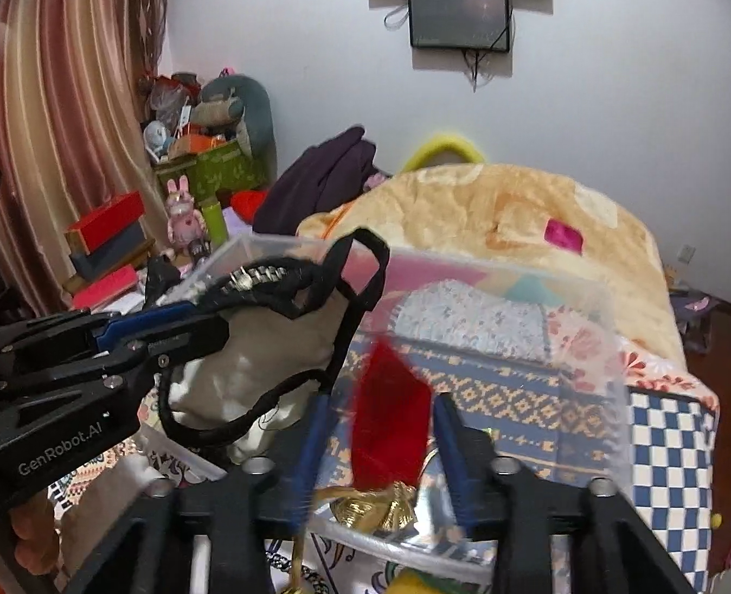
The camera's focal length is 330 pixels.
[INFO] 3D distance between pixel <133, 157> and pixel <502, 352>: 1.853 m
[INFO] pixel <649, 223> distance from viewpoint: 1.114 m
[INFO] d(pixel <335, 196>, pixel <609, 151>): 1.187 m
[INFO] camera distance pixel <133, 157> minus pixel <423, 177>: 0.565 m
[INFO] pixel <335, 196> distance to camera: 0.789 m
[INFO] pixel <502, 352> z-depth: 0.219 m
